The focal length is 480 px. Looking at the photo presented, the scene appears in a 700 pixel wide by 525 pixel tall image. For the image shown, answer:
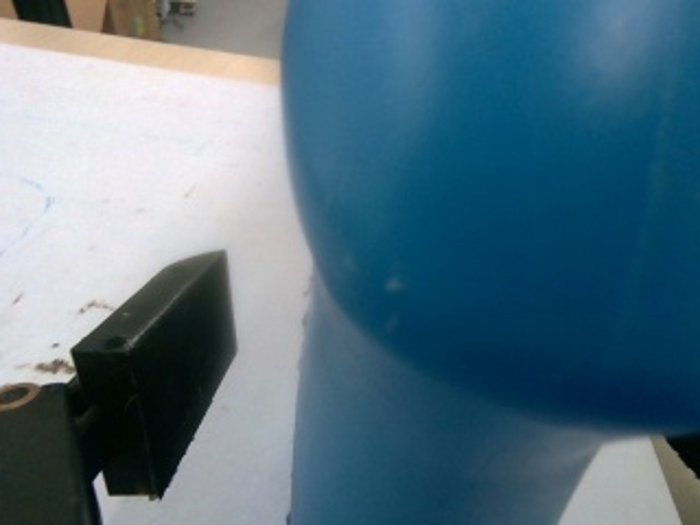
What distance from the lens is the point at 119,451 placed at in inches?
2.87

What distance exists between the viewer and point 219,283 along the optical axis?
3.78 inches

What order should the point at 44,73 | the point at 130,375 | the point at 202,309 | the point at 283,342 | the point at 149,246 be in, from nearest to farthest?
the point at 130,375 → the point at 202,309 → the point at 283,342 → the point at 149,246 → the point at 44,73

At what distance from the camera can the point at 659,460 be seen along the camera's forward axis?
0.18 m

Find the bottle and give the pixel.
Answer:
(561, 219)

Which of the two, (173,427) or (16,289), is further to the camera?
(16,289)

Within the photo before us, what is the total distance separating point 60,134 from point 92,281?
0.15 m

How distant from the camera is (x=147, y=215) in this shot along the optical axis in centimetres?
26.7

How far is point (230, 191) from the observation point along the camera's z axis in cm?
29.3

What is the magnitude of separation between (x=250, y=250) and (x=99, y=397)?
7.27 inches

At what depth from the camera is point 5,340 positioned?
0.644 ft

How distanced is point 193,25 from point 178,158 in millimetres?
2606

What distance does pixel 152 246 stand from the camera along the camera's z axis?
24.8 cm

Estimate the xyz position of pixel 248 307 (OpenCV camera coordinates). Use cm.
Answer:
(-4.7, 2.1, 22.2)

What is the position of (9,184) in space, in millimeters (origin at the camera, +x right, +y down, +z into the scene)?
(-194, -44, 276)

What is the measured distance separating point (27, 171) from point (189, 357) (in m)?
0.27

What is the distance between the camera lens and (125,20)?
196.6 cm

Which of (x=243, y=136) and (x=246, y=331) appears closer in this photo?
(x=246, y=331)
